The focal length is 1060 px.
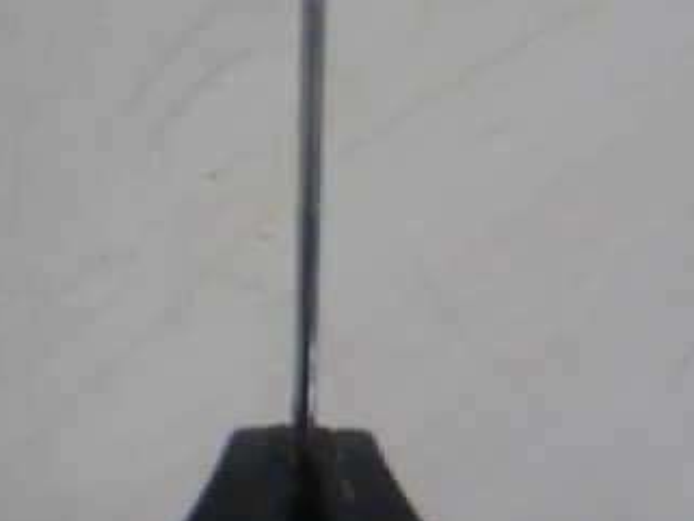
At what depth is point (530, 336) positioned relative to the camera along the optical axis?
161mm

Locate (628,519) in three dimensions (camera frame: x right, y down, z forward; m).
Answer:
(0.042, 0.039, 0.165)

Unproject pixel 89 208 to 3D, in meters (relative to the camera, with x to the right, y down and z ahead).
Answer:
(-0.040, -0.008, 0.164)

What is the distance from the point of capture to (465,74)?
15.3 cm

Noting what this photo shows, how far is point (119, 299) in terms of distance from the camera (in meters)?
0.167

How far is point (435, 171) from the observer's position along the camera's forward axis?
0.157 m

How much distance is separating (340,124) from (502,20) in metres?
0.027

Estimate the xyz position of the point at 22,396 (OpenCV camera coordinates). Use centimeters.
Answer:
(-5.3, 2.2, 17.3)

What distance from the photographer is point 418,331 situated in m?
0.163

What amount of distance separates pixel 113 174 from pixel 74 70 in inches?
0.66

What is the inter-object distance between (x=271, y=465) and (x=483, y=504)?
7.2 cm

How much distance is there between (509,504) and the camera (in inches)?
6.58

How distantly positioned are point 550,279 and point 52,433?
0.274 ft

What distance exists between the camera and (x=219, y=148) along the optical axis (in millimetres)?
160

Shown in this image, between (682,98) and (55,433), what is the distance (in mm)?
110

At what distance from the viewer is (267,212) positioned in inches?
6.34

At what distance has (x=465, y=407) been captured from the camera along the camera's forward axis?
16.4 centimetres

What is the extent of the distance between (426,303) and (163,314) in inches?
1.63

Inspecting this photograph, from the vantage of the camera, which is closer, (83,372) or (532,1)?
(532,1)
